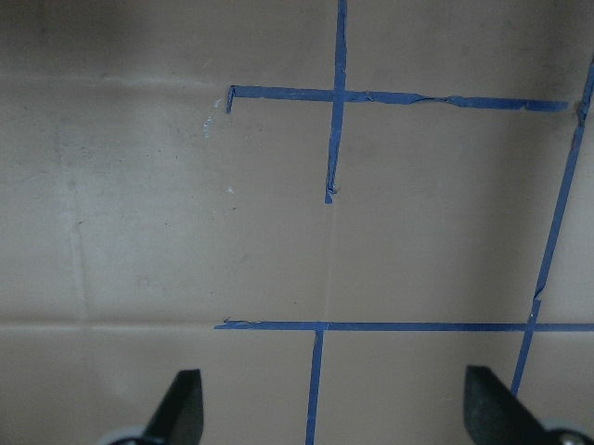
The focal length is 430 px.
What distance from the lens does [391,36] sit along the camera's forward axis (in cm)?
38.1

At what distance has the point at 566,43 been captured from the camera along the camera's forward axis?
1.285ft

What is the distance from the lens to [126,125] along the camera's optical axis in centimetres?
39.1

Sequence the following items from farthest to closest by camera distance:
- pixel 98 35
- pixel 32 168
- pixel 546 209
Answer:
pixel 546 209, pixel 32 168, pixel 98 35

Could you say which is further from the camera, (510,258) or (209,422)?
(209,422)

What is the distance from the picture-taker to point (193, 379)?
0.449ft

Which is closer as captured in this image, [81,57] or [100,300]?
[81,57]

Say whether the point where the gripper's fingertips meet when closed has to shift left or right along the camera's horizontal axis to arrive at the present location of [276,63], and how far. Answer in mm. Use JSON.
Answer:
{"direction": "left", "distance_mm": 32}

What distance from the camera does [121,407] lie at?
1.595ft

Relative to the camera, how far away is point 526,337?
0.491 metres

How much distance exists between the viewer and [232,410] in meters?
0.497

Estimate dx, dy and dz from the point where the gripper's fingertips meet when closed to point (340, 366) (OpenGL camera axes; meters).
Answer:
(0.035, -0.105, -0.327)

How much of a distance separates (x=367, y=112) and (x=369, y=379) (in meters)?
0.298

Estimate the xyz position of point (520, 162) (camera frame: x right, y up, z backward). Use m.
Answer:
(0.218, 0.059, -0.425)

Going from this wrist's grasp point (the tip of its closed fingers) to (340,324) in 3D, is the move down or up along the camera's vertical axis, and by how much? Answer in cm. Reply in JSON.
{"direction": "down", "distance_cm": 5.3}

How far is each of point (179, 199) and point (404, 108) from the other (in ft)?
0.752

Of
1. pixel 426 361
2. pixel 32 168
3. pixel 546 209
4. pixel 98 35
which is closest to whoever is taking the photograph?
pixel 98 35

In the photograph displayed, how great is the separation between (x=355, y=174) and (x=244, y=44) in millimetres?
155

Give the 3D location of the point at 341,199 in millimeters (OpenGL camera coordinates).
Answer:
(42, 23, -426)

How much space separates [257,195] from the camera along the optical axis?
1.374 ft

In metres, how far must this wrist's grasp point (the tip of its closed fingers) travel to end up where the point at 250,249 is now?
0.284

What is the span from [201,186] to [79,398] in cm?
28.3

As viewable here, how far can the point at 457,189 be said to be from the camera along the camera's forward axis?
0.430m

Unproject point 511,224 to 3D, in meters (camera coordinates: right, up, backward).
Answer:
(0.220, -0.002, -0.446)

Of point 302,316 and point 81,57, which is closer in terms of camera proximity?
point 81,57

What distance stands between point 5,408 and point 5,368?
54 millimetres

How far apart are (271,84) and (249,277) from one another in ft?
0.629
